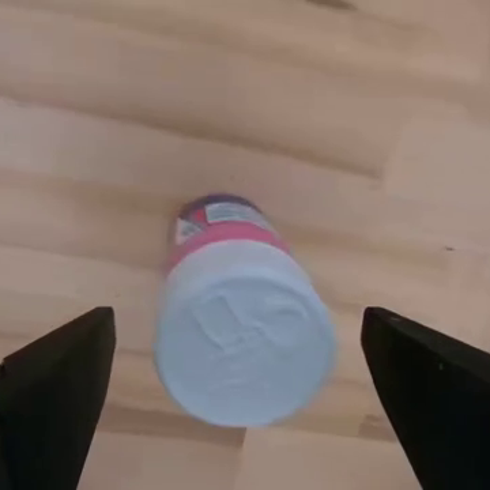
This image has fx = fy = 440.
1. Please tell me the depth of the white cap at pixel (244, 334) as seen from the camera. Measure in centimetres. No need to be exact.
10 centimetres.
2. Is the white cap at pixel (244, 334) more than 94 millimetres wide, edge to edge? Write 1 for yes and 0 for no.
0
